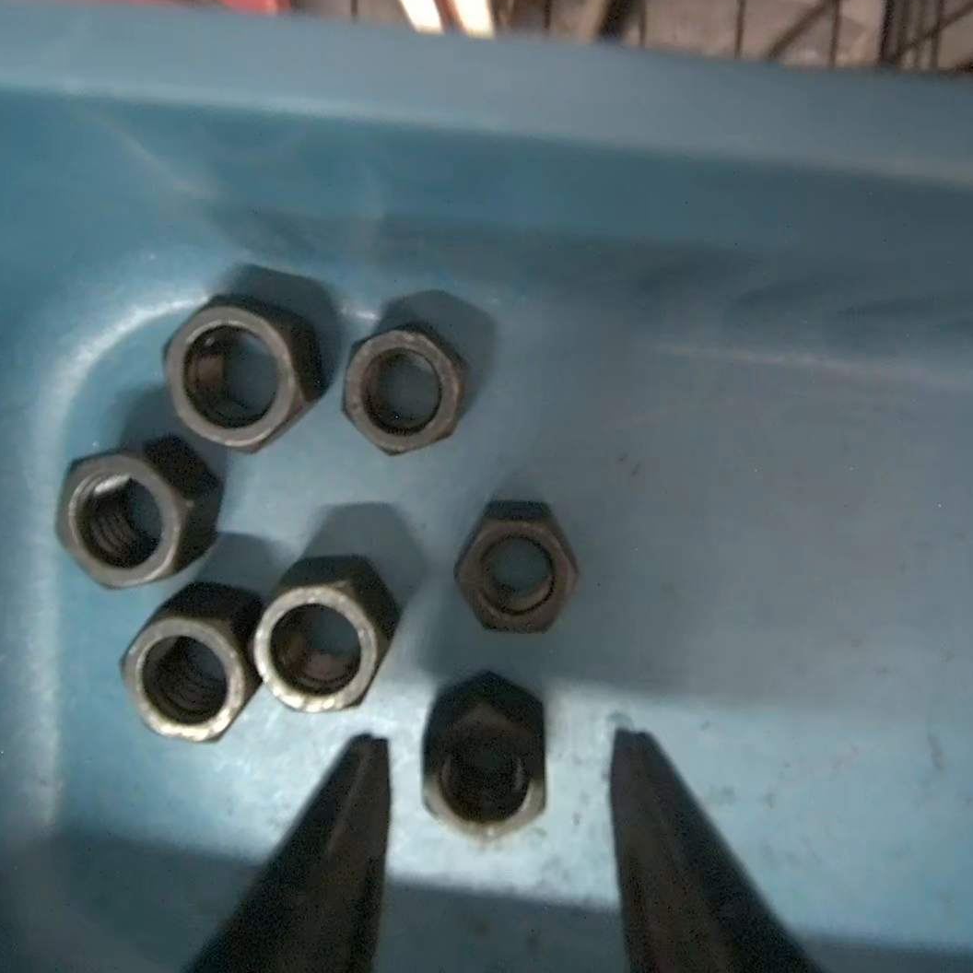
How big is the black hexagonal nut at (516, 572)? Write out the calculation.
Actual size ≈ 2.0 cm
Edge pixels: (487, 626), (550, 512)
Size in the image = √((550 - 487)² + (626 - 512)²) = 130 px
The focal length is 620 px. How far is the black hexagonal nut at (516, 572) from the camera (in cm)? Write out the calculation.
Depth = focal length × actual size / size in the image = 620 × 2.0 / 130 = 9.5 cm
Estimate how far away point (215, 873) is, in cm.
12.1
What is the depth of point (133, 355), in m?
0.105
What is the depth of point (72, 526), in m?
0.098
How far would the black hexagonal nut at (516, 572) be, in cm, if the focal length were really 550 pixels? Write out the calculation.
Depth = focal length × actual size / size in the image = 550 × 2.0 / 130 = 8.5 cm
